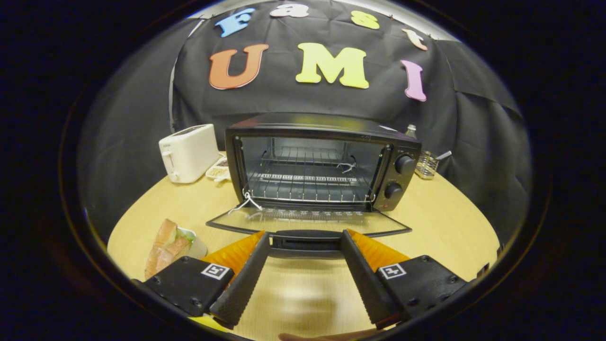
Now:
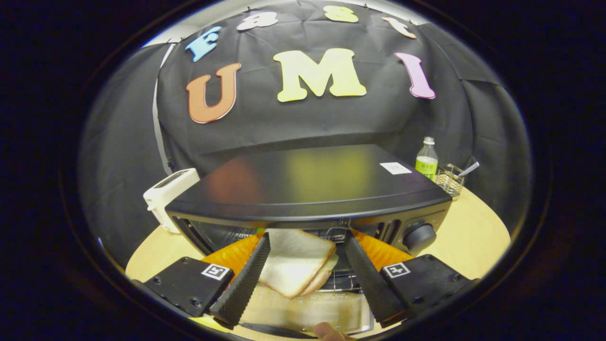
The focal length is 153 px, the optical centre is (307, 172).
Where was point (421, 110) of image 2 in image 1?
[411, 108]
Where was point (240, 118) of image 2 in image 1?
[259, 89]
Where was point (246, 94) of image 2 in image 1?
[268, 70]
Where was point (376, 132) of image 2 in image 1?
[371, 118]
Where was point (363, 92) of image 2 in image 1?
[366, 86]
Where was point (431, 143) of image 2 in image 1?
[413, 129]
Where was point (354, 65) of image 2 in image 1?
[364, 64]
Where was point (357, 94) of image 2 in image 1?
[361, 87]
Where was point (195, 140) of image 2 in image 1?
[210, 103]
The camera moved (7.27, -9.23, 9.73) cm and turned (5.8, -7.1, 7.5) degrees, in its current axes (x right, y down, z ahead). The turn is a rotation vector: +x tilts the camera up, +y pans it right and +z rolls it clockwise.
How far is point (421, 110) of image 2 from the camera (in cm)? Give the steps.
Same point in image 1: (411, 108)
Lens distortion: too large to triangulate
Depth by eye ≈ 46.6 cm
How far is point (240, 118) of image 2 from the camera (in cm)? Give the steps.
Same point in image 1: (259, 89)
Lens distortion: too large to triangulate
Depth by eye ≈ 51.8 cm
